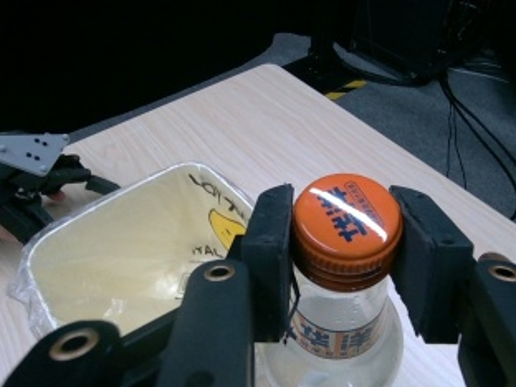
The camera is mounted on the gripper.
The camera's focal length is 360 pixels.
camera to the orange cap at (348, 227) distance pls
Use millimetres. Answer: 85 millimetres
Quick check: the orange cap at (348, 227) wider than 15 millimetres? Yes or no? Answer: yes
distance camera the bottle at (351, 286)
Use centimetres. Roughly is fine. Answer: 8 centimetres
